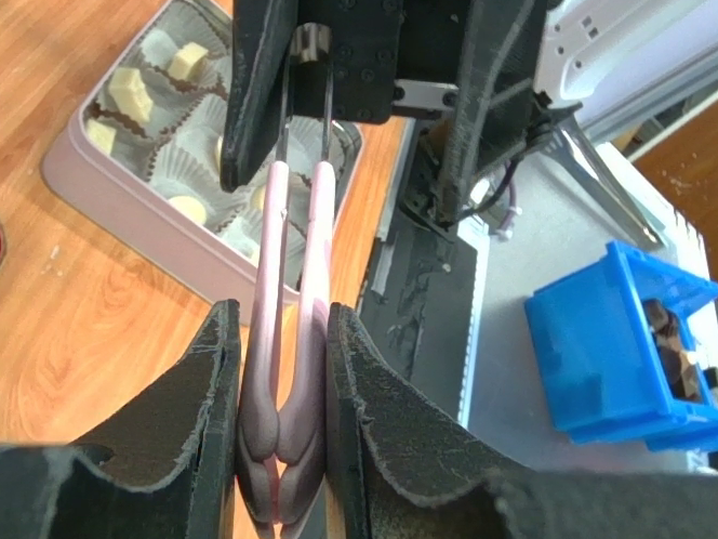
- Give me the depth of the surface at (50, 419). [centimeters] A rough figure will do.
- ~36 cm
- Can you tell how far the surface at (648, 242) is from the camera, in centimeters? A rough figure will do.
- ~97 cm
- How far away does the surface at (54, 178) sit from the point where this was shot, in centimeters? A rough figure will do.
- ~40 cm
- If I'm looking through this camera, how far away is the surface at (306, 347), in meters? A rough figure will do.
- ~0.14 m
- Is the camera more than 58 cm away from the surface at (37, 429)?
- No
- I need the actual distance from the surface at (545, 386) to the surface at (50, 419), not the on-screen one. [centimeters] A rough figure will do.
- ~46 cm
